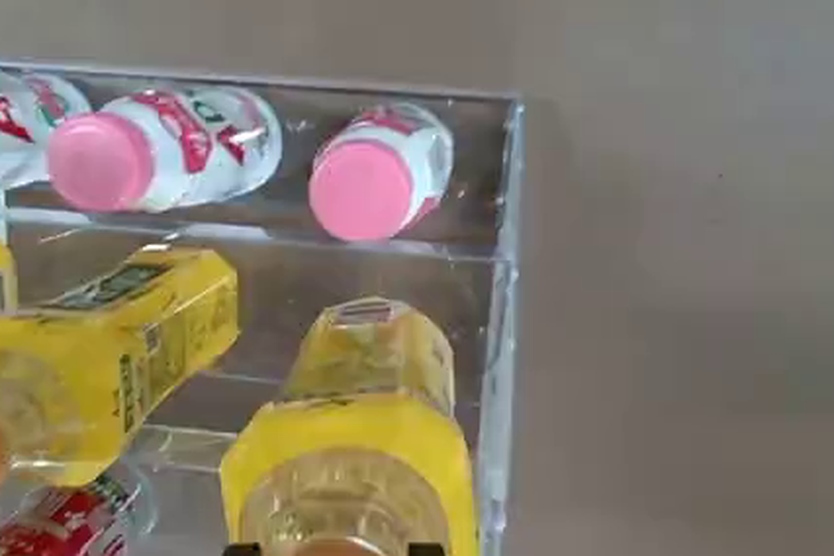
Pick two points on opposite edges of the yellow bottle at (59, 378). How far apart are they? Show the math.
Physical size ≈ 6.3 cm
Edges: (28, 310), (103, 470)
Size in pixels = √((103 - 28)² + (470 - 310)²) = 177 px
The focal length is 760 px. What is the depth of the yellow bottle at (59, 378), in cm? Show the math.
Depth = focal length × physical size / size in pixels = 760 × 6.3 / 177 = 27.1 cm
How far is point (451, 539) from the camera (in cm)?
18.0
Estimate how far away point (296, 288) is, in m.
0.510
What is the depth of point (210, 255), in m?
0.397
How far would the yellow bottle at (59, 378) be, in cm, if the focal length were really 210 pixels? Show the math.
Depth = focal length × physical size / size in pixels = 210 × 6.3 / 177 = 7.5 cm
